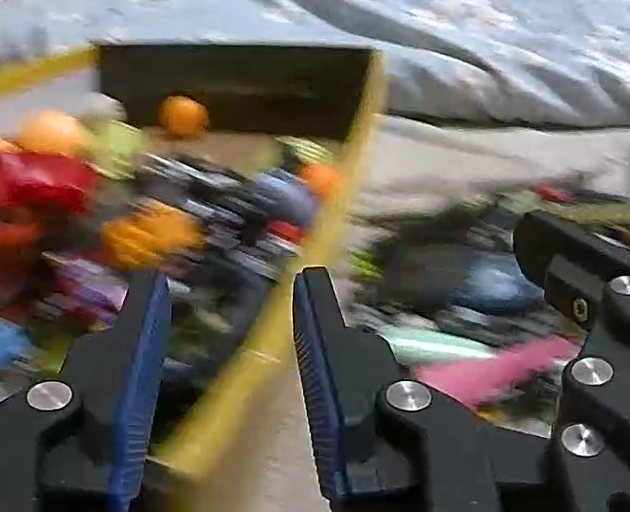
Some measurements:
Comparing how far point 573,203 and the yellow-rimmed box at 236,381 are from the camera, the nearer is the yellow-rimmed box at 236,381.
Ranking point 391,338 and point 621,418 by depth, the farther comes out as point 391,338.
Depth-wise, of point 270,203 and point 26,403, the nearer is point 26,403.
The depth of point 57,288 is 0.195 m.
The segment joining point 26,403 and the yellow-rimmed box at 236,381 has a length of 0.061 m.
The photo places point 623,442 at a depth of 0.074 m.
